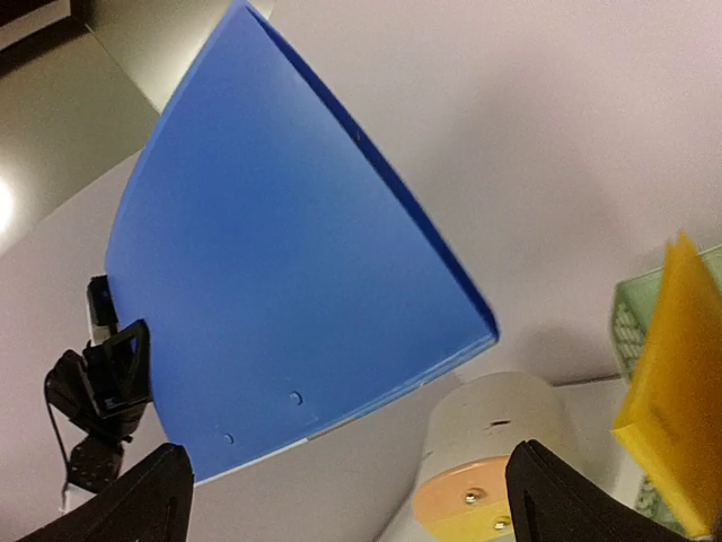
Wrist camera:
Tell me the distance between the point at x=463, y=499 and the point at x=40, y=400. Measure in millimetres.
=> About 716 millimetres
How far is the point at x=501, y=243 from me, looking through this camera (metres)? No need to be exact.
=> About 0.62 metres
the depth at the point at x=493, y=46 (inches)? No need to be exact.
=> About 16 inches
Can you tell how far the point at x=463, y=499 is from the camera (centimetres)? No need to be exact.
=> About 41 centimetres
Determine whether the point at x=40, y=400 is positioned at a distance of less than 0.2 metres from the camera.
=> No
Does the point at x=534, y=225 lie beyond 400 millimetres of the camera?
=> Yes
